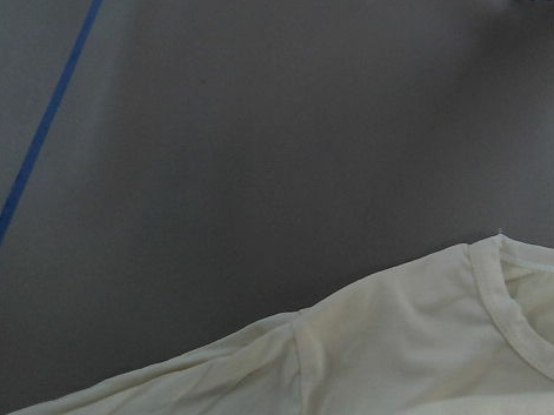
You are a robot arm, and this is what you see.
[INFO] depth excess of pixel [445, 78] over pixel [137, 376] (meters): 0.056
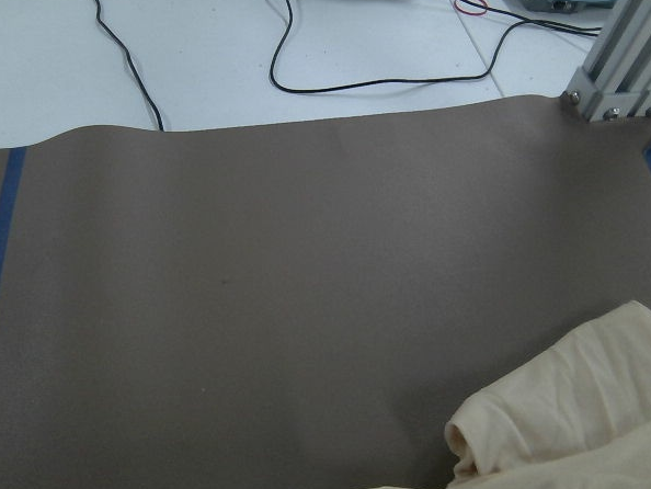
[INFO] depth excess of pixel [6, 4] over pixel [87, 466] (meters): 0.368
